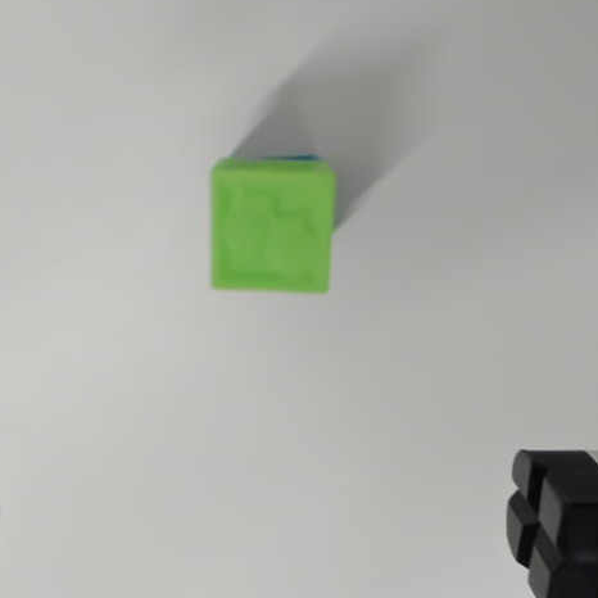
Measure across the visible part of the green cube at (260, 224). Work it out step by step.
Real size ≈ 5.3 cm
Edge pixels: (212, 222), (333, 227)
Apparent size = √((333 − 212)² + (227 − 222)²) = 121 px
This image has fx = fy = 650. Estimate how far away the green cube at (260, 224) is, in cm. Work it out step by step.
Depth = focal length × real size / apparent size = 650 × 5.3 / 121 = 28.5 cm
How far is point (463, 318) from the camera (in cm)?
40.6
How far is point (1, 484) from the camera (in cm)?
44.2
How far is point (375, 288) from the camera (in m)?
0.400
